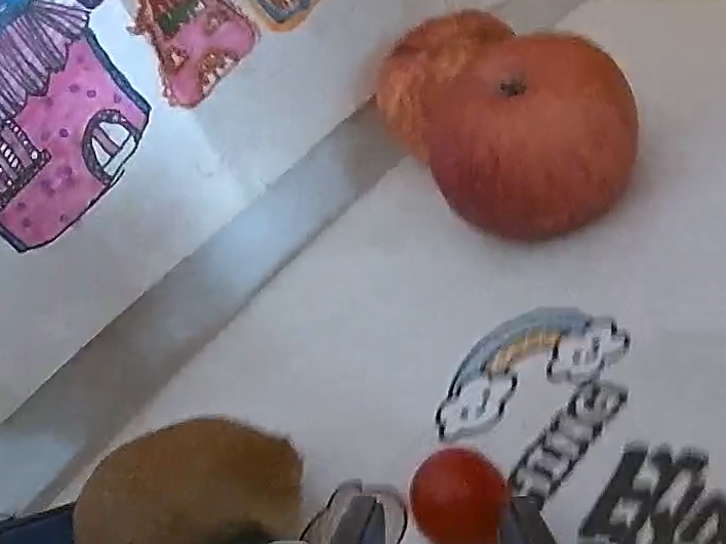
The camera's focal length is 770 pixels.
[request] How wide should I open the fingers to get around the redder apple located at <535, 132>?
(A) 3.9 centimetres (B) 2.2 centimetres (C) 6.8 centimetres
[reply] C
[request] What's the depth of the redder apple located at <535, 132> in this frame?
(A) 22.3 centimetres (B) 43.4 centimetres (C) 11.4 centimetres
[reply] A
